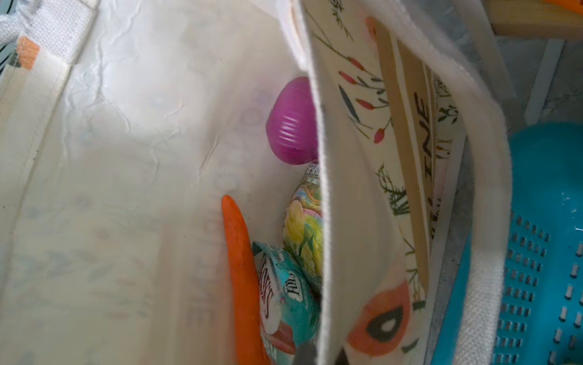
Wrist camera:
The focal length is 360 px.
Q1. Along the viewing direction, how far away is the surface at [503, 358]?
1: 23.7 centimetres
2: 43.8 centimetres
A1. 1

Q2. I'd like the distance from the camera to the surface at [140, 237].
1: 51.8 centimetres
2: 29.9 centimetres
3: 89.5 centimetres
A2. 2

Q3. Depth of the surface at [97, 325] from the viewer?
1: 46.2 centimetres
2: 27.2 centimetres
A3. 2

Q4. Determine whether the surface at [7, 300] or the surface at [98, 211] is closer to the camera.
1: the surface at [98, 211]
2: the surface at [7, 300]
A4. 2

Q5. Tell me the distance from the viewpoint to the surface at [128, 324].
1: 28.3 centimetres
2: 8.2 centimetres
3: 15.2 centimetres
4: 52.7 centimetres
A5. 1

